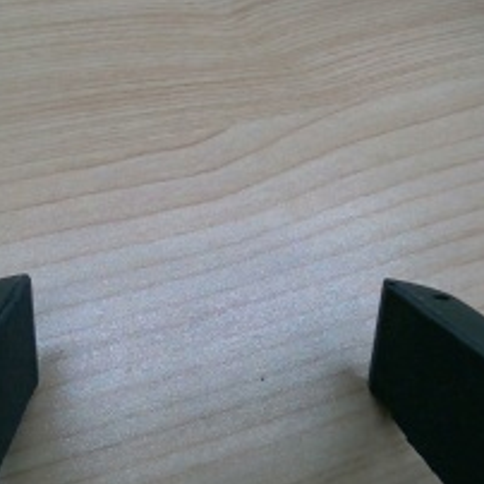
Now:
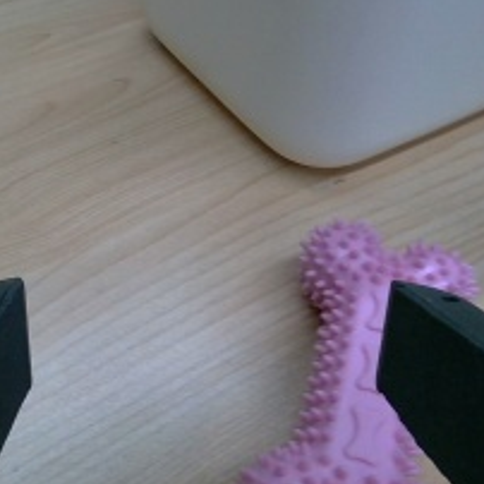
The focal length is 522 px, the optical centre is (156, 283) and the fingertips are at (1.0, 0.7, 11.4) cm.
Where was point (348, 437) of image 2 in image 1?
out of view
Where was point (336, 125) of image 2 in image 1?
out of view
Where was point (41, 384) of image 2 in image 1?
[295, 266]
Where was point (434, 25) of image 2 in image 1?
out of view
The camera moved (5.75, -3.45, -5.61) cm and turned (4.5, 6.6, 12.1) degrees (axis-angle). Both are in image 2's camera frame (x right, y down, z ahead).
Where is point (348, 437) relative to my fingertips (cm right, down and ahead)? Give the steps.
Same point in image 1: out of view, so can't triangulate
Depth ≈ 13.7 cm
Right of the camera = (x − centre x) × depth ÷ focal length = (348 − 156) × 13.7 ÷ 522 = 5.0 cm
Down from the camera = (y − centre y) × depth ÷ focal length = (437 − 283) × 13.7 ÷ 522 = 4.0 cm
From the fingertips = (right, down, depth) − fingertips = (5.0, 4.0, 13.7) − (1.0, 0.7, 11.4) = (4.0, 3.3, 2.3) cm
If I closed now, would that point be between the fingertips? no
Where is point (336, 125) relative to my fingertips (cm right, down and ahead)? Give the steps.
Same point in image 1: out of view, so can't triangulate
Depth ≈ 20.4 cm
Right of the camera = (x − centre x) × depth ÷ focal length = (336 − 156) × 20.4 ÷ 522 = 7.0 cm
Down from the camera = (y − centre y) × depth ÷ focal length = (125 − 283) × 20.4 ÷ 522 = -6.2 cm
From the fingertips = (right, down, depth) − fingertips = (7.0, -6.2, 20.4) − (1.0, 0.7, 11.4) = (6.0, -6.9, 9.0) cm
If I closed now, would that point be between the fingertips? no
